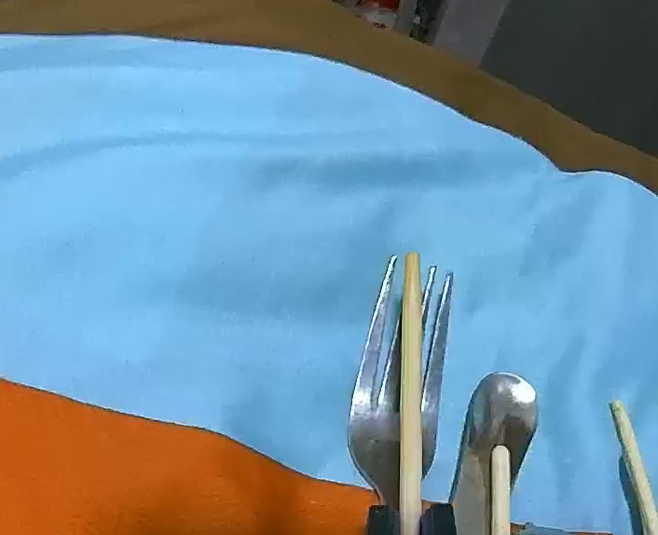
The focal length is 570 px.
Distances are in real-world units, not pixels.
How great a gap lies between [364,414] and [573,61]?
90.6cm

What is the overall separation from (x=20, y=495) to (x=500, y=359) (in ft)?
0.448

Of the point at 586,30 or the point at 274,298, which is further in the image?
the point at 586,30

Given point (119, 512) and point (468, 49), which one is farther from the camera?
point (468, 49)

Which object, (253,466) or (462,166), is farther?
(462,166)

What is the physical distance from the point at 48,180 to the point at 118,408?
0.253ft

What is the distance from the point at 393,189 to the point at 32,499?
14.0 centimetres

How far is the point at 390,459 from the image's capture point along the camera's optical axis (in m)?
0.141

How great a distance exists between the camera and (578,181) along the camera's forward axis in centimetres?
21.2

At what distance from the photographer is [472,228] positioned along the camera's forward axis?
0.616ft

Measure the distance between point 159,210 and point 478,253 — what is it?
10.1 centimetres

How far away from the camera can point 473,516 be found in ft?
0.436

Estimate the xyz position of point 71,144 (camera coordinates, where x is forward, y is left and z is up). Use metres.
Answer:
(0.169, 0.083, 0.042)

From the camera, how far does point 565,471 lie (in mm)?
147

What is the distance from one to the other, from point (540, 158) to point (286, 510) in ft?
0.542

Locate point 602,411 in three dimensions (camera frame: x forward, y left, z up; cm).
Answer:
(15.9, -8.5, -4.3)

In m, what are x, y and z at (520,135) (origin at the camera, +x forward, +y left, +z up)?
(0.228, -0.078, 0.058)

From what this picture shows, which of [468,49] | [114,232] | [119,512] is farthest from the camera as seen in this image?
[468,49]

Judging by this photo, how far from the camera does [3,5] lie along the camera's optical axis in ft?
0.752

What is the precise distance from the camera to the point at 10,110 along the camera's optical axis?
174 mm

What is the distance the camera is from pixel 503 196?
198 millimetres

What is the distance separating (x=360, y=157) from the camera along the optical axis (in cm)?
18.8

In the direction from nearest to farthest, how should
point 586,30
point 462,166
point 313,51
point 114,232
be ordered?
point 114,232 → point 462,166 → point 313,51 → point 586,30
